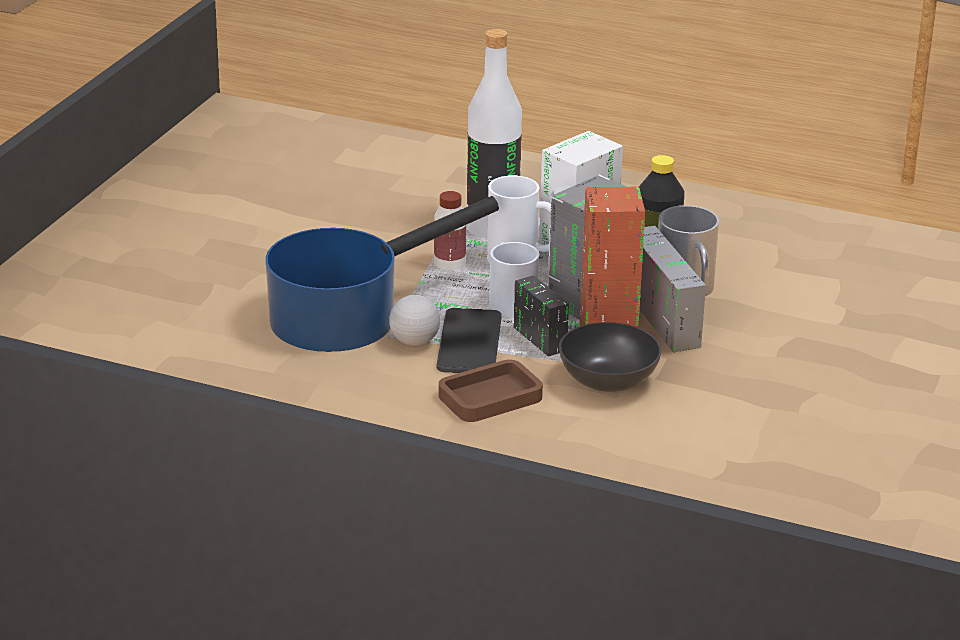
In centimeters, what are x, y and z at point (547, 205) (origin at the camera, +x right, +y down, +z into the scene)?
(9.3, -15.8, 301.0)

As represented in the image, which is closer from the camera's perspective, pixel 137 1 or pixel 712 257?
pixel 712 257

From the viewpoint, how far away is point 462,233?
3.025m

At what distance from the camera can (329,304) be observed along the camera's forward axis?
2.813m

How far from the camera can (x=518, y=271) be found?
2.900m

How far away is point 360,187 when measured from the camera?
10.706ft

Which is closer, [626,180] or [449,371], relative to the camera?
[449,371]

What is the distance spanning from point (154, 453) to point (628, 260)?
0.720 meters

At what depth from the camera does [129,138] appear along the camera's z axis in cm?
331.1

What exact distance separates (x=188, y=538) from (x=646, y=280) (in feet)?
2.592

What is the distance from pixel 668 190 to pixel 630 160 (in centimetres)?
184.4

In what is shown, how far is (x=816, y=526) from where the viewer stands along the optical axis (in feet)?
8.297

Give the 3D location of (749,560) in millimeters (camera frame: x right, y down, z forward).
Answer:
(265, 237, 2147)

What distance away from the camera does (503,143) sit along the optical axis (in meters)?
3.054

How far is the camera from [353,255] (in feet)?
9.711

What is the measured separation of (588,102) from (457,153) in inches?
69.62

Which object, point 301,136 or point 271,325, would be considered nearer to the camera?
point 271,325
